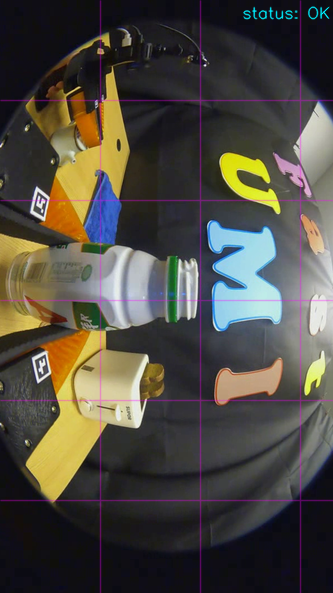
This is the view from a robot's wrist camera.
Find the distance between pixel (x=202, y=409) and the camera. 50.4 centimeters
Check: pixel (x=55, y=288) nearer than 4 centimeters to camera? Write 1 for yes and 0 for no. 0
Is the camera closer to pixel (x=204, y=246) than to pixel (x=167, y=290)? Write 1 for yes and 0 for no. 0
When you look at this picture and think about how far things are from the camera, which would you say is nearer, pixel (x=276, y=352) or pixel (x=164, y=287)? pixel (x=164, y=287)
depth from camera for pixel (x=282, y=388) 49.6 centimeters
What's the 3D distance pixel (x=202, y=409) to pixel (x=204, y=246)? 53.8 centimeters
